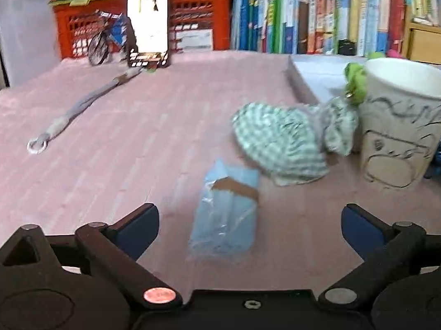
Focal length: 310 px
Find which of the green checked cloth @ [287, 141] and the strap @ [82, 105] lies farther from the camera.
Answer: My answer is the strap.
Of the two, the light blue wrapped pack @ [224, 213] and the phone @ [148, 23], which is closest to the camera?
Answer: That would be the light blue wrapped pack.
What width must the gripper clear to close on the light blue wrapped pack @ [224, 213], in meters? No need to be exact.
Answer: The light blue wrapped pack @ [224, 213]: about 0.04 m.
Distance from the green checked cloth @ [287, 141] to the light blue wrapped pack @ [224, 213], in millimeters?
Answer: I get 65 mm.
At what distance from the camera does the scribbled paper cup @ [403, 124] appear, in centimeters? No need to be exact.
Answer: That's 19 cm.
